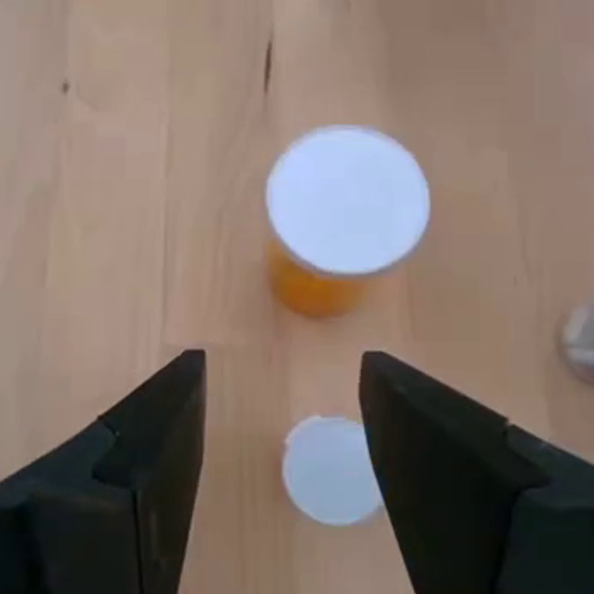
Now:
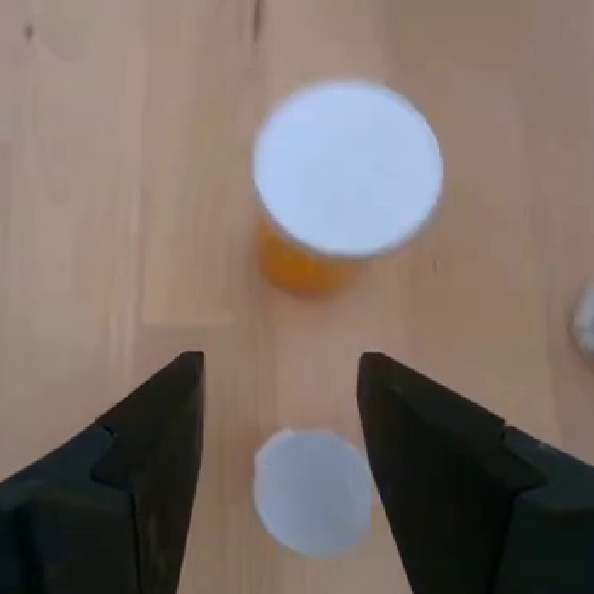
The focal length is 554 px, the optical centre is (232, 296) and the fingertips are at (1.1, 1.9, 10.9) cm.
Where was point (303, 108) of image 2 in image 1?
[308, 149]
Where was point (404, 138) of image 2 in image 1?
[395, 175]
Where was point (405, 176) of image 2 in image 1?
[397, 206]
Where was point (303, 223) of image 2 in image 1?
[310, 246]
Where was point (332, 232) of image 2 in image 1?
[335, 254]
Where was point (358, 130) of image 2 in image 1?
[355, 169]
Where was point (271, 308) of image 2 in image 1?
[282, 325]
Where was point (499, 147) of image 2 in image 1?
[485, 181]
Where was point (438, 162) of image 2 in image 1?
[425, 193]
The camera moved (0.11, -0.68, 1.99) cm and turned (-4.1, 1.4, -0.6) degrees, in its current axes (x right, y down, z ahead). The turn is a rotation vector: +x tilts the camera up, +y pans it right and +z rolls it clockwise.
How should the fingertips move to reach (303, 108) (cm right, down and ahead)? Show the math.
Match in image 1: (308, 149)
Lens distortion: small
Without the rotation = (308, 149) rotated by (4.1, -1.4, 0.6) degrees = (298, 107)
Disparity in x = 298 - 303 = -5 px, too small to triangulate
Depth by eye ≈ 13.2 cm
Right of the camera = (x - centre x) * depth / focal length = (303 - 232) * 13.2 / 554 = 1.7 cm
Down from the camera = (y - centre y) * depth / focal length = (108 - 296) * 13.2 / 554 = -4.5 cm
Offset = (right, down, depth) - fingertips = (1.7, -4.5, 13.2) - (1.1, 1.9, 10.9) = (0.6, -6.4, 2.3) cm
Would the fingertips close on that exact spot? no
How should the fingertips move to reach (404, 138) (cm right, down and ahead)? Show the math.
Match in image 1: (395, 175)
Lens distortion: small
Without the rotation = (395, 175) rotated by (4.1, -1.4, 0.6) degrees = (385, 135)
Disparity in x = 385 - 404 = -19 px
Pixels from centre = 385 - 232 = 153 px
Depth = (focal length * move right - pixels from centre * move ahead) / disparity = (554 * 0.11 - 153 * 1.99) / (-19) = (60.94 - 304.47) / (-19) = -243.53 / (-19) = 12.8 cm
Right of the camera = (x - centre x) * depth / focal length = (404 - 232) * 12.8 / 554 = 4.0 cm
Down from the camera = (y - centre y) * depth / focal length = (138 - 296) * 12.8 / 554 = -3.7 cm
Offset = (right, down, depth) - fingertips = (4.0, -3.7, 12.8) - (1.1, 1.9, 10.9) = (2.9, -5.6, 1.9) cm
Would the fingertips close on that exact spot? no
